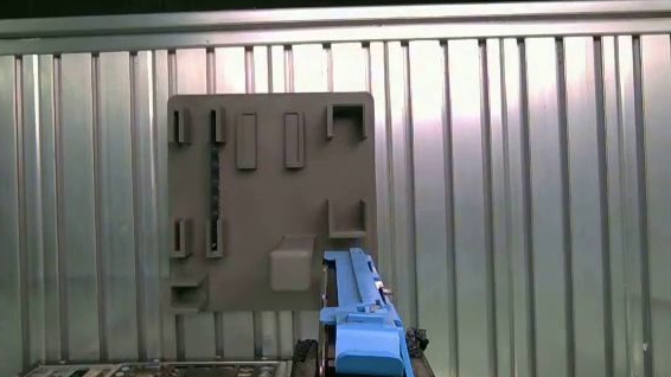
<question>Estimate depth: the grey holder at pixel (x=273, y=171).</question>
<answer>Approximately 46.2 centimeters.</answer>
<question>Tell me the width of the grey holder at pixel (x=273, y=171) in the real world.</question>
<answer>Approximately 20.4 centimeters.</answer>
